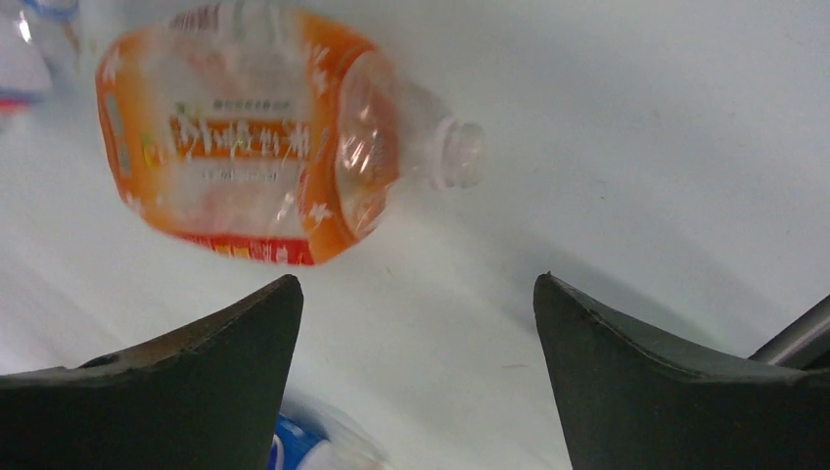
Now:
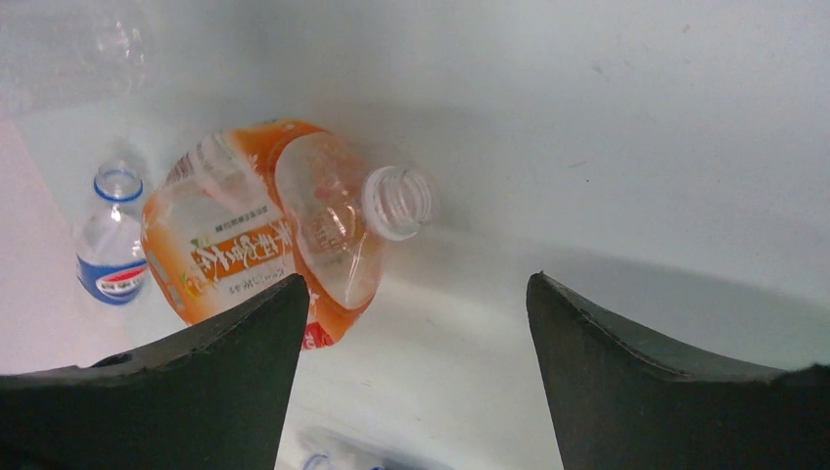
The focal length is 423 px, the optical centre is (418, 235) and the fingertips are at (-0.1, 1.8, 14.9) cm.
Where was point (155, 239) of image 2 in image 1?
[124, 82]
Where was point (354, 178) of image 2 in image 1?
[383, 112]
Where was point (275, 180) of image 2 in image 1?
[341, 87]
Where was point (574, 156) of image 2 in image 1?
[603, 176]
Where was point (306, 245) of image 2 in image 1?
[344, 163]
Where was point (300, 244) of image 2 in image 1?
[338, 160]
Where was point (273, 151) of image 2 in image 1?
[347, 55]
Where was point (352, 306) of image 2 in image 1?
[357, 235]
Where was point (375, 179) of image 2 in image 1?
[445, 127]
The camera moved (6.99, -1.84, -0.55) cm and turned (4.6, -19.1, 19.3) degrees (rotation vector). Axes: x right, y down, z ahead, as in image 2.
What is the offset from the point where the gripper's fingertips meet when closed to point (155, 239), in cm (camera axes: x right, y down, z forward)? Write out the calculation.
Match in image 1: (124, 82)
Lens distortion: small
With the camera's turn undone = (124, 82) rotated by (-4.6, 19.1, -19.3) degrees = (279, 206)
Parallax in x = 279 − 155 = 124 px
Pixels from centre = 279 − 418 = -139 px
Depth = (focal length × move right − pixels from centre × move ahead) ÷ parallax = (423 × 6.99 − (-139) × (-0.55)) ÷ 124 = (2956.77 − 76.45) ÷ 124 = 2880.32 ÷ 124 = 23.2 cm
Right of the camera ≈ -14.6 cm
Down from the camera ≈ 0.2 cm
Offset = (right, down, depth) − fingertips = (-14.6, 0.2, 23.2) − (-0.1, 1.8, 14.9) = (-14.5, -1.6, 8.3) cm
Would closing now pinch that exact spot? no
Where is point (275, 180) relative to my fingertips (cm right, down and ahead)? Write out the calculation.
Match in image 1: (341, 87)
Lens distortion: small
With the camera's turn undone = (341, 87) rotated by (-4.6, 19.1, -19.3) degrees = (444, 135)
Parallax in x = 444 − 275 = 169 px
Pixels from centre = 444 − 418 = 26 px
Depth = (focal length × move right − pixels from centre × move ahead) ÷ parallax = (423 × 6.99 − 26 × (-0.55)) ÷ 169 = (2956.77 − (-14.3)) ÷ 169 = 2971.07 ÷ 169 = 17.6 cm
Right of the camera = (x − centre x) × depth ÷ focal length = (275 − 418) × 17.6 ÷ 423 = -5.9 cm
Down from the camera = (y − centre y) × depth ÷ focal length = (180 − 235) × 17.6 ÷ 423 = -2.3 cm
Offset = (right, down, depth) − fingertips = (-5.9, -2.3, 17.6) − (-0.1, 1.8, 14.9) = (-5.8, -4.1, 2.7) cm
Would closing now pinch that exact spot? no
